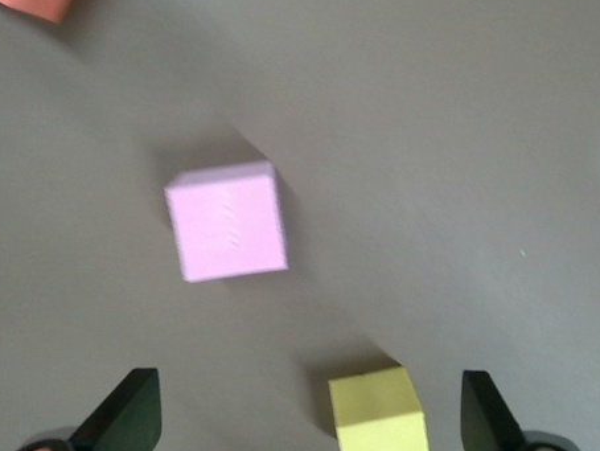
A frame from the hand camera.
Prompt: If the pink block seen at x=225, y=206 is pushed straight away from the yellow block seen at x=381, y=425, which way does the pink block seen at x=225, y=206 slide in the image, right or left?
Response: Left

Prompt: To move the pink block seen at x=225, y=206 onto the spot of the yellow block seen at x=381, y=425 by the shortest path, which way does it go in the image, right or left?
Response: Right

